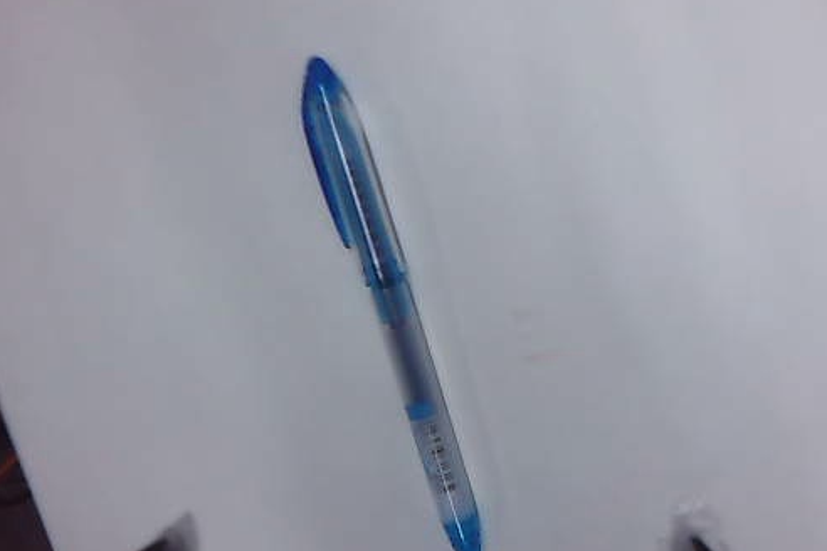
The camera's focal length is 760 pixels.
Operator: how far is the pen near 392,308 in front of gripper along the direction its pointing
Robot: 116 mm.
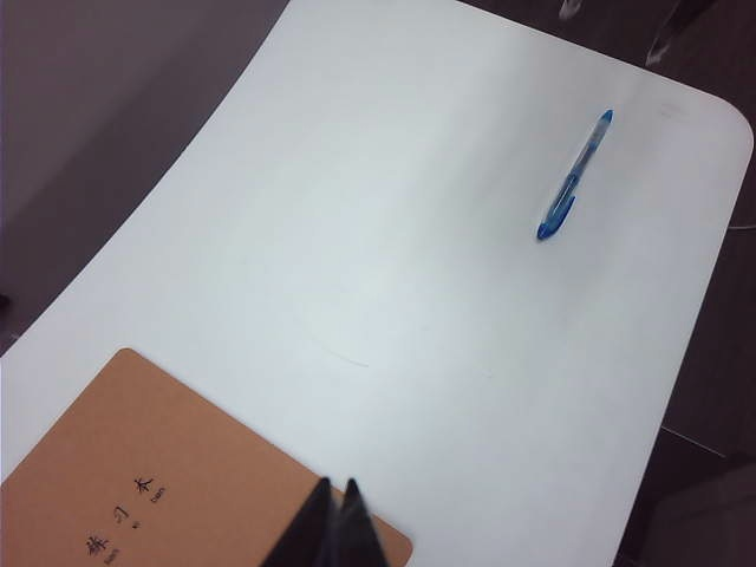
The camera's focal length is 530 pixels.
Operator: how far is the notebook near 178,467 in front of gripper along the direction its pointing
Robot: 193 mm.
